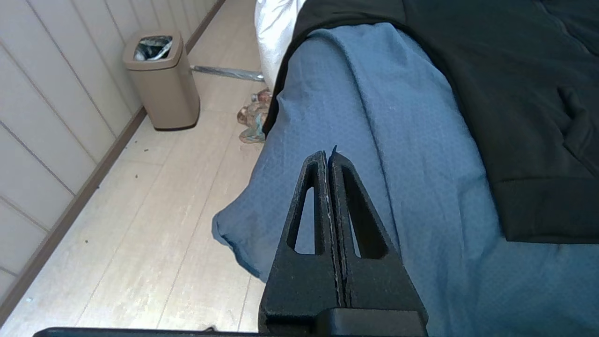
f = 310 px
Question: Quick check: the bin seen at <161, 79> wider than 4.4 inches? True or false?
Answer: true

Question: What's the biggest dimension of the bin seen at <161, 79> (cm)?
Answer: About 37.0 centimeters, I think.

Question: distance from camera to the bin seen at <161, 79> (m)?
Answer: The depth is 1.042 meters.

